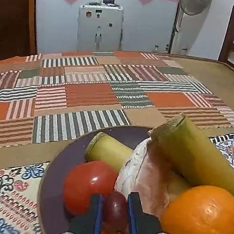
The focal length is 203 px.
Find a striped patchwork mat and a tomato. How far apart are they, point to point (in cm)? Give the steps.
Striped patchwork mat: at (83, 97), depth: about 70.4 cm
Tomato: at (88, 185), depth: about 14.8 cm
Offset across the image: about 23.1 cm
Depth offset = 70.4 - 14.8 = 55.6 cm
Distance = sqrt(offset across the image^2 + depth offset^2) = sqrt(23.1^2 + 55.6^2) = 60.2 cm
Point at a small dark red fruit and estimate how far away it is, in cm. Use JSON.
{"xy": [115, 210], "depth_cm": 11.3}
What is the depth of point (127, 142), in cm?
23.7
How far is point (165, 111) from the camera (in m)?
0.685
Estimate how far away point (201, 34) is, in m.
1.615
